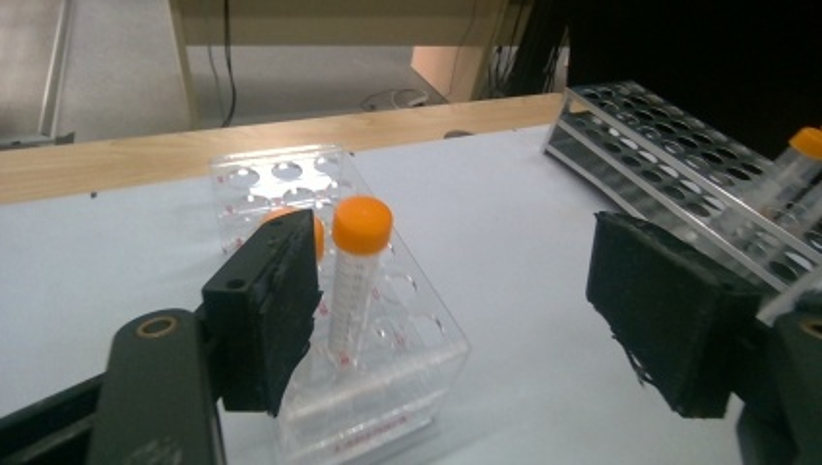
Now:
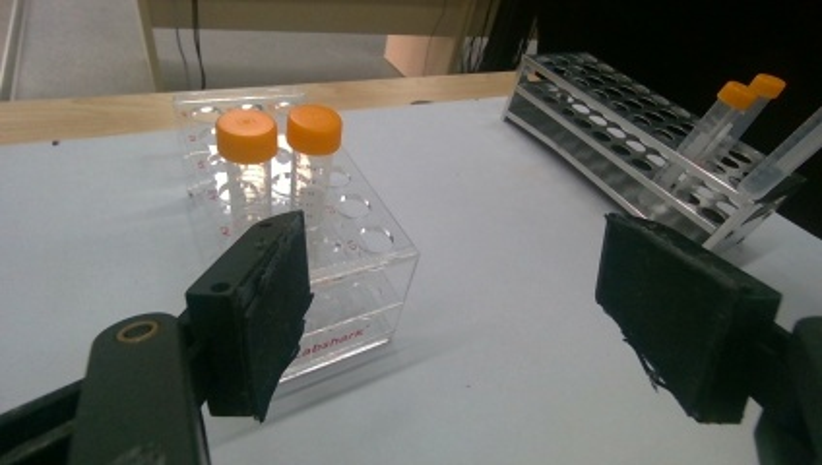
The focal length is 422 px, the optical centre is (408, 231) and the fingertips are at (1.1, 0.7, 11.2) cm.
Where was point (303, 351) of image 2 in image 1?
[346, 443]
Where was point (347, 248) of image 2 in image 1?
[395, 342]
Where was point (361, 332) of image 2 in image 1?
[405, 418]
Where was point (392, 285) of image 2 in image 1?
[440, 374]
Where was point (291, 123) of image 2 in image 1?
[338, 222]
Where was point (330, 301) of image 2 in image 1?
[378, 394]
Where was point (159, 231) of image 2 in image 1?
[195, 293]
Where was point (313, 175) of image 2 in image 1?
[359, 273]
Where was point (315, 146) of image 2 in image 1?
[363, 246]
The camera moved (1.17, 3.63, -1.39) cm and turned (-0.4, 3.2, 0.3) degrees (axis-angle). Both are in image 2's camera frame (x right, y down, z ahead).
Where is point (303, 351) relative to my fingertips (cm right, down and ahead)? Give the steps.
Match in image 1: (346, 443)
Lens distortion: small
Corrected for the turn = (346, 443) rotated by (0.4, -3.2, -0.3) degrees = (323, 442)
Parallax in y = 442 - 351 = 91 px
Pixels from centre = 442 - 231 = 211 px
Depth = (focal length · move down - pixels from centre · move ahead) / parallax = (422 · 3.63 - 211 · (-1.39)) / 91 = (1531.86 - (-293.29)) / 91 = 1825.15 / 91 = 20.1 cm
Right of the camera = (x - centre x) · depth / focal length = (303 - 408) · 20.1 / 422 = -5.0 cm
Down from the camera = (y - centre y) · depth / focal length = (351 - 231) · 20.1 / 422 = 5.7 cm
Offset = (right, down, depth) - fingertips = (-5.0, 5.7, 20.1) - (1.1, 0.7, 11.2) = (-6.1, 5.0, 8.9) cm
Between the fingers? no
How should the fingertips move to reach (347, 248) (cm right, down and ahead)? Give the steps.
Match in image 1: (395, 342)
Lens distortion: small
Corrected for the turn = (395, 342) rotated by (0.4, -3.2, -0.3) degrees = (372, 339)
Parallax in y = 339 - 248 = 91 px
Pixels from centre = 339 - 231 = 108 px
Depth = (focal length · move down - pixels from centre · move ahead) / parallax = (422 · 3.63 - 108 · (-1.39)) / 91 = (1531.86 - (-150.12)) / 91 = 1681.98 / 91 = 18.5 cm
Right of the camera = (x - centre x) · depth / focal length = (347 - 408) · 18.5 / 422 = -2.7 cm
Down from the camera = (y - centre y) · depth / focal length = (248 - 231) · 18.5 / 422 = 0.7 cm
Offset = (right, down, depth) - fingertips = (-2.7, 0.7, 18.5) - (1.1, 0.7, 11.2) = (-3.8, 0.0, 7.3) cm
Between the fingers? no
